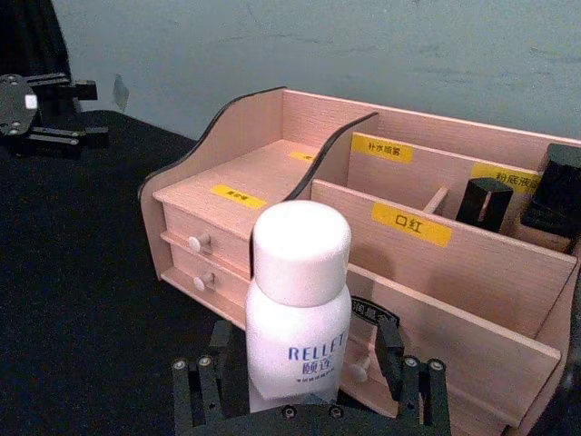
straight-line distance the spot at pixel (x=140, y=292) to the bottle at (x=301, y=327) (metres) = 0.219
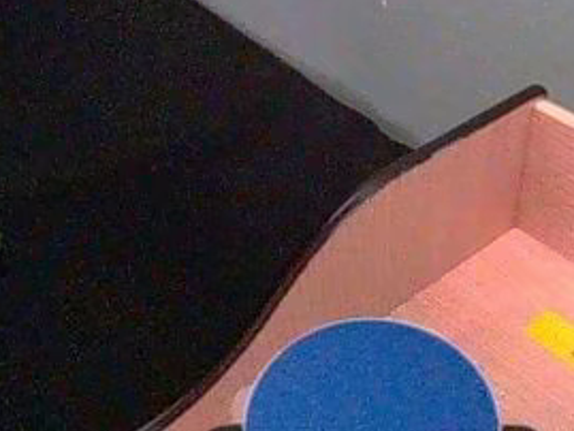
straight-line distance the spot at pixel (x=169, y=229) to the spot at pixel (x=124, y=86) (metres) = 0.151
